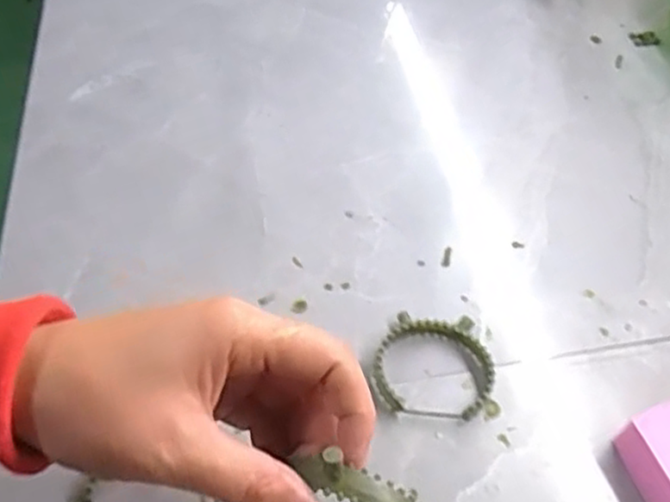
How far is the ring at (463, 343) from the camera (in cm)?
39.4
